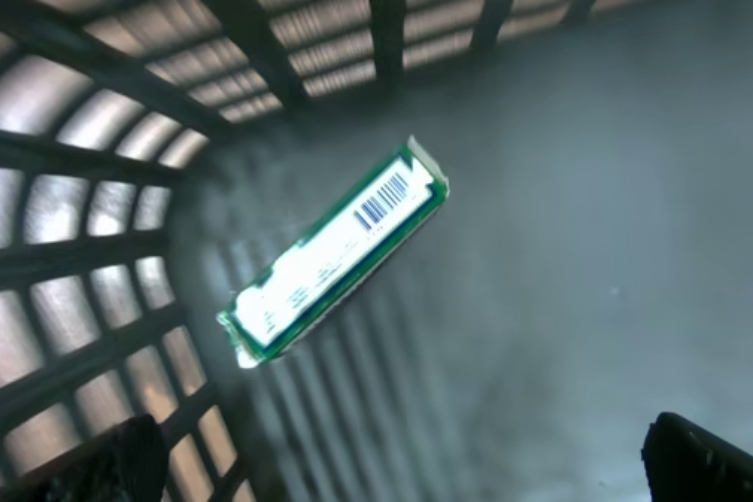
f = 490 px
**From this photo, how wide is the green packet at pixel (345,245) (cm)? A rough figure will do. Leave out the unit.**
3

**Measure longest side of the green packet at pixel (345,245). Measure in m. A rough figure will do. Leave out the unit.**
0.10

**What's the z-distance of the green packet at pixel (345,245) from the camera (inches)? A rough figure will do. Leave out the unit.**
7

